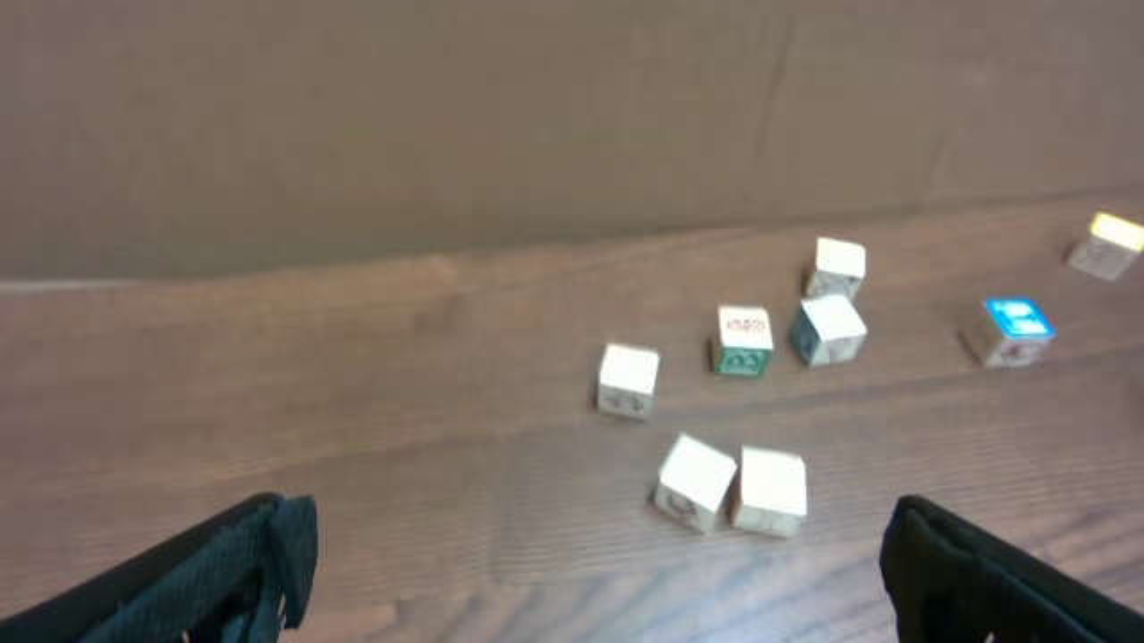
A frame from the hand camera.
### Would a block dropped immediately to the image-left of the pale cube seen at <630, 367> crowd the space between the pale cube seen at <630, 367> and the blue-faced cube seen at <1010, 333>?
No.

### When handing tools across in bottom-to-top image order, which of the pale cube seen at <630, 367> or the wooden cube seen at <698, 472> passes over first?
The wooden cube.

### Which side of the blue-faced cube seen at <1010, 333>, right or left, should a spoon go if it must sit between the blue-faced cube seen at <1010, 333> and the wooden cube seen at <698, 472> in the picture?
Left.

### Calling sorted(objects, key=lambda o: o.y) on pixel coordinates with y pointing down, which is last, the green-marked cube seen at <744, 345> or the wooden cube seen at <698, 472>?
The wooden cube.

